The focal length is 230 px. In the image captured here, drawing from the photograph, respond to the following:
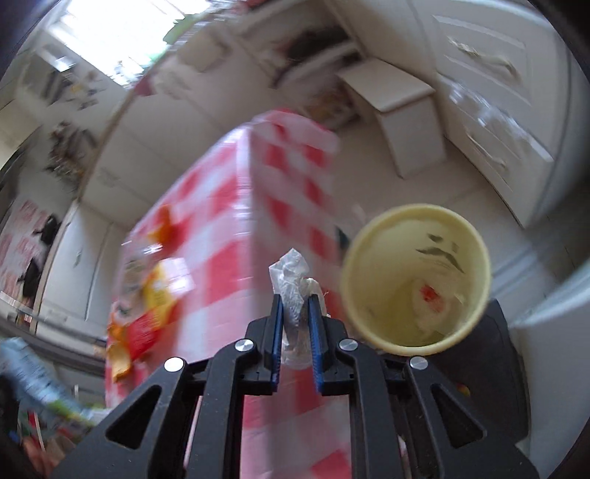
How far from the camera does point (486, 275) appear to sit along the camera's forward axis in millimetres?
206

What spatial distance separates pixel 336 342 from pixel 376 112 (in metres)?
0.563

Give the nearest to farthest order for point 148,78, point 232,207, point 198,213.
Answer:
point 232,207 → point 198,213 → point 148,78

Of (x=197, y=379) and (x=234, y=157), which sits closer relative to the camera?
(x=197, y=379)

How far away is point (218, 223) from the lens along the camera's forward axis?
257 millimetres

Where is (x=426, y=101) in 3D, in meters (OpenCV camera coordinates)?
(0.322, -0.359, 0.404)

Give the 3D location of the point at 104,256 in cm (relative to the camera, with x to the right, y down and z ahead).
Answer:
(-133.0, 6.8, 117.1)

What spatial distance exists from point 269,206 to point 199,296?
0.478 ft

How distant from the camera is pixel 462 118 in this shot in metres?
0.353

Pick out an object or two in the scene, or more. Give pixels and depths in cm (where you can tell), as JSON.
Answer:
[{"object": "scrunched clear plastic scrap", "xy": [290, 276]}, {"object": "yellow bin", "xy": [417, 280], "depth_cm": 46.0}]

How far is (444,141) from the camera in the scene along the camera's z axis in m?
0.548

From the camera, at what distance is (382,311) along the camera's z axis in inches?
17.69

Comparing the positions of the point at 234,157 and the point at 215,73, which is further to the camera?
the point at 215,73

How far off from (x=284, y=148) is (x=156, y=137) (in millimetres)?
998

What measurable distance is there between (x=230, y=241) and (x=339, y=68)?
2.824 feet

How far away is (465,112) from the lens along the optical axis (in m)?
0.324

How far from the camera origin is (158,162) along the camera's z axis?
1.084 m

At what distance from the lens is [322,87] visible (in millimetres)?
742
